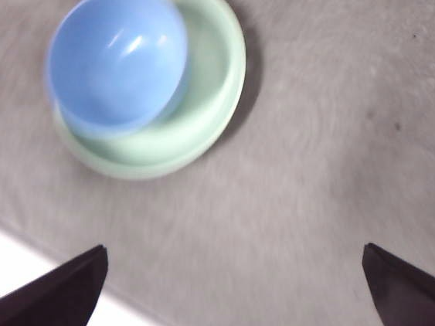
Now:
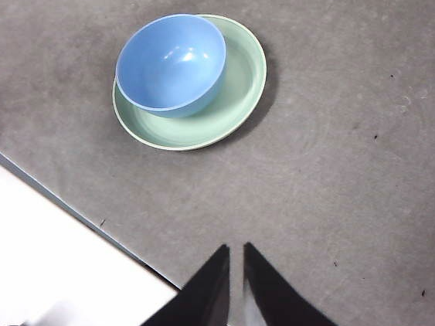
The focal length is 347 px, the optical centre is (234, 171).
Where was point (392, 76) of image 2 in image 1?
[415, 36]
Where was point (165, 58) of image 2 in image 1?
[110, 46]
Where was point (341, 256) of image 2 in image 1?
[364, 287]
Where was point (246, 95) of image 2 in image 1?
[223, 84]
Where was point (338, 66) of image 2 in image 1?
[341, 29]
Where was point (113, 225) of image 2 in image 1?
hidden
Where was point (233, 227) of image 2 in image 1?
[230, 260]
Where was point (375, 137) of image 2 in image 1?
[398, 127]
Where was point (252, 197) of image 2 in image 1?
[248, 220]
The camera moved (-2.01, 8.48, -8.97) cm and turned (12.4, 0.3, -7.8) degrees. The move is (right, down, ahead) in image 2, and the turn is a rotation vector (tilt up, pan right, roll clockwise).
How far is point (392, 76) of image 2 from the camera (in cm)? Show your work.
Same point in image 1: (415, 36)
Lens distortion: small
With the camera's turn undone = (415, 36) rotated by (-12.4, -0.3, 7.8) degrees = (415, 141)
Shift in y = 141 − 76 = 65 px
Pixels from centre = 141 − 171 = -30 px
Depth = (focal length × move down − pixels from centre × move ahead) ÷ shift = (347 × 8.48 − (-30) × (-8.97)) ÷ 65 = (2942.56 − 269.1) ÷ 65 = 2673.46 ÷ 65 = 41.1 cm
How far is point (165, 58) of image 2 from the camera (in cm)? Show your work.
Same point in image 1: (110, 46)
Lens distortion: small
With the camera's turn undone = (110, 46) rotated by (-12.4, -0.3, 7.8) degrees = (127, 111)
Shift in y = 111 − 58 = 53 px
Pixels from centre = 111 − 171 = -60 px
Depth = (focal length × move down − pixels from centre × move ahead) ÷ shift = (347 × 8.48 − (-60) × (-8.97)) ÷ 53 = (2942.56 − 538.2) ÷ 53 = 2404.36 ÷ 53 = 45.4 cm
